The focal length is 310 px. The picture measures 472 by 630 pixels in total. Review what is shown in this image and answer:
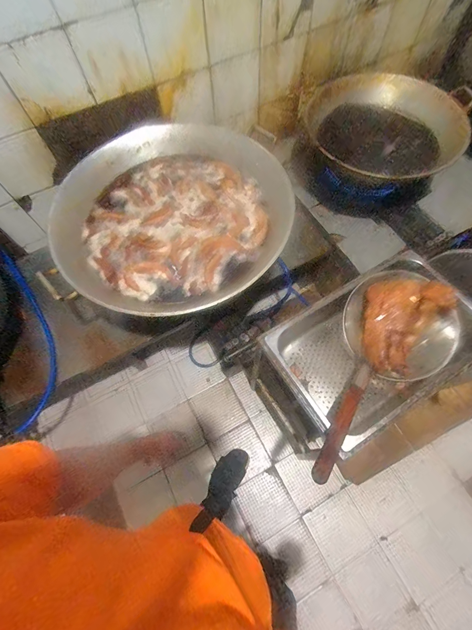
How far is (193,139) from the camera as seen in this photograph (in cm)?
117.6

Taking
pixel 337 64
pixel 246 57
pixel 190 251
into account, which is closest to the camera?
pixel 190 251

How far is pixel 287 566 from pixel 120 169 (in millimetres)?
1615

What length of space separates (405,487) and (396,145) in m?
1.375

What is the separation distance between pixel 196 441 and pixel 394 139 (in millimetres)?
1506

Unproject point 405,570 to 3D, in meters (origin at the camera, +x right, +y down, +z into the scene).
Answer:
(0.624, 0.940, 1.129)

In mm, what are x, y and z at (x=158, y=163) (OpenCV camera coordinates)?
(-299, -584, 1181)

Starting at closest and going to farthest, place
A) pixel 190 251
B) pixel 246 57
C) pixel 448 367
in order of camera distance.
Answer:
pixel 448 367 → pixel 190 251 → pixel 246 57

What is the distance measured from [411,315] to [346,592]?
1.023 metres

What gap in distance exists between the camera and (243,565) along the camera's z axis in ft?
1.519

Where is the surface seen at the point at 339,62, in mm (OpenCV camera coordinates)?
(468, -1136, 1381)

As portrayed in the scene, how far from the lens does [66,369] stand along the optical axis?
1.193 m

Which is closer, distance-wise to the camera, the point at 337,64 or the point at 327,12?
the point at 327,12

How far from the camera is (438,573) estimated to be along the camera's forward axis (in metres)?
1.111

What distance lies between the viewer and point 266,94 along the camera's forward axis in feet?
4.321

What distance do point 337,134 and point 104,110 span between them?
36.37 inches

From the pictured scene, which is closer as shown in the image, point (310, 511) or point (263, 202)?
point (263, 202)

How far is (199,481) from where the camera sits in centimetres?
127.1

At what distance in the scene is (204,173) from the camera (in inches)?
45.29

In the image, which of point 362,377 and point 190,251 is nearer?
point 362,377

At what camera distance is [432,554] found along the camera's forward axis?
44.85 inches

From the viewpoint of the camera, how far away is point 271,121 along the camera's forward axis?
145.2 centimetres

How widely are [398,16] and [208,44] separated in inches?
37.50
